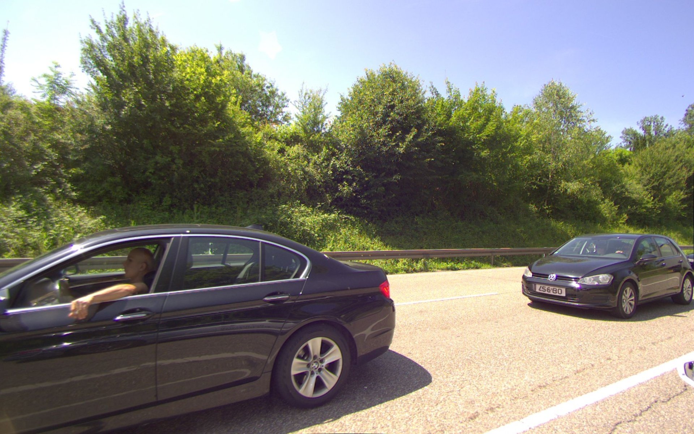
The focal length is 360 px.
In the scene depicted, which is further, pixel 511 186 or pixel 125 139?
pixel 511 186

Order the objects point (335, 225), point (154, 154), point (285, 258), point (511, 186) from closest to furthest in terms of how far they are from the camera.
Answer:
point (285, 258) < point (154, 154) < point (335, 225) < point (511, 186)

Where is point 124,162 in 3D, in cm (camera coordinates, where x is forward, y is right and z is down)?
(1223, -773, -188)

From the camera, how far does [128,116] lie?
12.6 m

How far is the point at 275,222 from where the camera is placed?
13.4 metres

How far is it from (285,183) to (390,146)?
497 centimetres

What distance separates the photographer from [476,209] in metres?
20.9

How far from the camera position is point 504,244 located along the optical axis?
16.7m

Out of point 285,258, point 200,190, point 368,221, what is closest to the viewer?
point 285,258

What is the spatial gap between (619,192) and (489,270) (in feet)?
83.5

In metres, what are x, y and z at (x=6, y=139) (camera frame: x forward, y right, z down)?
(11.75, -11.32, -2.56)

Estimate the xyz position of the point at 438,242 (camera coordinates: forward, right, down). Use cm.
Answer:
(1689, 424, 102)

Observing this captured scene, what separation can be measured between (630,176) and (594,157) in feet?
10.8

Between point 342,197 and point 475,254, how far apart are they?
7.03 m

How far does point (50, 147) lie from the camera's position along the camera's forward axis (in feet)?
40.8

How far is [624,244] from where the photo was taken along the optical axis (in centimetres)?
747

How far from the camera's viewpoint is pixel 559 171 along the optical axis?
81.2 feet

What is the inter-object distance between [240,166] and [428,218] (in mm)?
9206

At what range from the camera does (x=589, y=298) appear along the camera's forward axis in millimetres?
6033

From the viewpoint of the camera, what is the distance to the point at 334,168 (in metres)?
17.2

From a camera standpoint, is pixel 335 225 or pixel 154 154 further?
pixel 335 225

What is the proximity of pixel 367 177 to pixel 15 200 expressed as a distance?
478 inches

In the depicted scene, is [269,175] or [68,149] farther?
[269,175]
